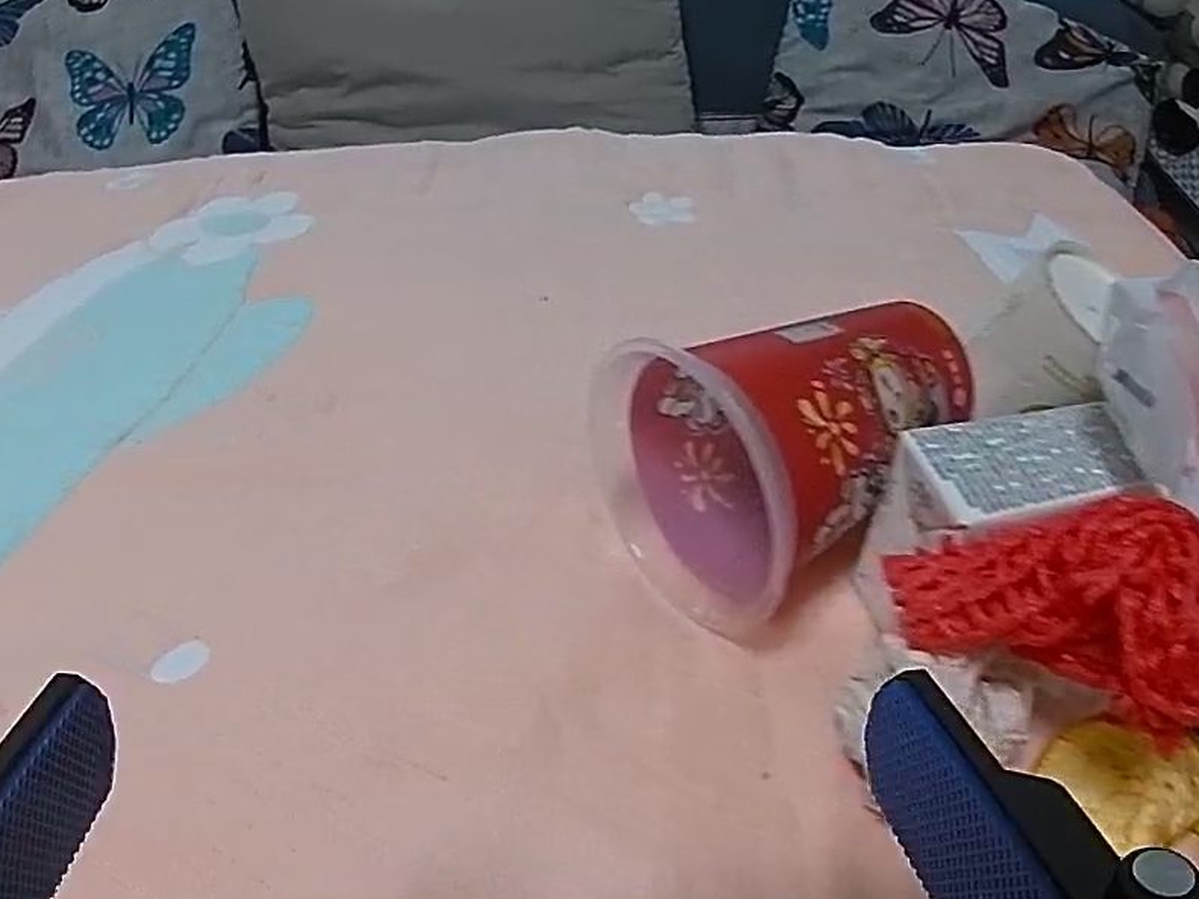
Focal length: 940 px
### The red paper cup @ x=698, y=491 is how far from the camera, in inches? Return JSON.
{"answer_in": 11.6}

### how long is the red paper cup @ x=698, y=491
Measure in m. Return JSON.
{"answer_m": 0.115}

